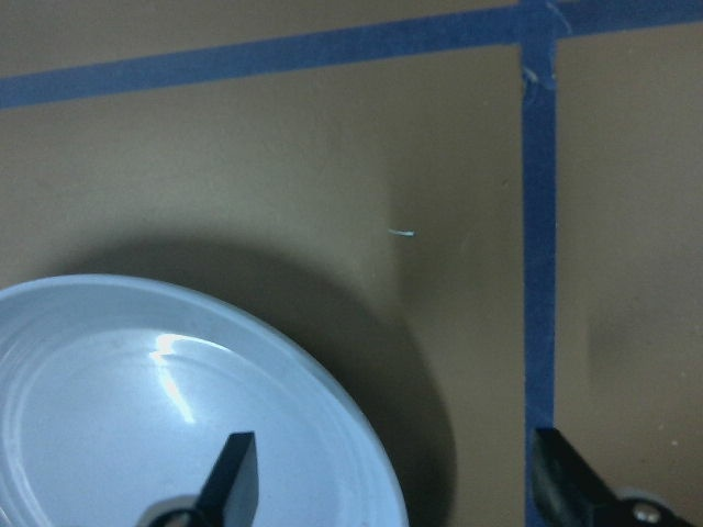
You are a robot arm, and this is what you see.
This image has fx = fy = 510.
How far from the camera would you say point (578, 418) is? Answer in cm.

17.9 centimeters

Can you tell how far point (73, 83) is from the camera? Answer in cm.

17.0 centimeters

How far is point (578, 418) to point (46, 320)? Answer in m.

0.199 meters

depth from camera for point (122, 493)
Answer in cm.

21.5 centimeters

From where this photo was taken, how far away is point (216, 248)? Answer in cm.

18.0 centimeters

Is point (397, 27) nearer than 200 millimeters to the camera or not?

yes

